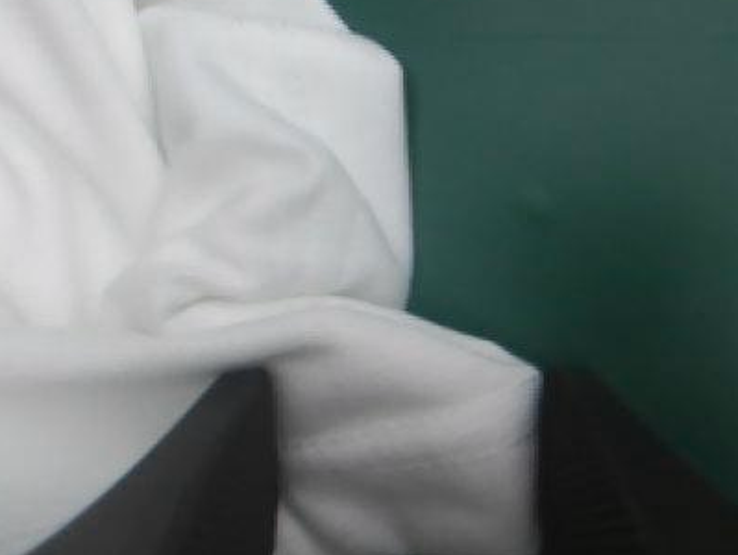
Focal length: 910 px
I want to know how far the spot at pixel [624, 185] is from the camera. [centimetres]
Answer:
12.3 cm or so.
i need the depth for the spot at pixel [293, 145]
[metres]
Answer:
Estimated at 0.117 m.
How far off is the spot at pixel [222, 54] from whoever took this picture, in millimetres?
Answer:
About 123 mm.
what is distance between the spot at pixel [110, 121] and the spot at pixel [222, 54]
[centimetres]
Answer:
My estimate is 1.9 cm.
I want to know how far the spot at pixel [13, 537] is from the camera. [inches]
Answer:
The spot at pixel [13, 537] sits about 4.8 in away.
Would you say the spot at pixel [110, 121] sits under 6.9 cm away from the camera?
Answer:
No
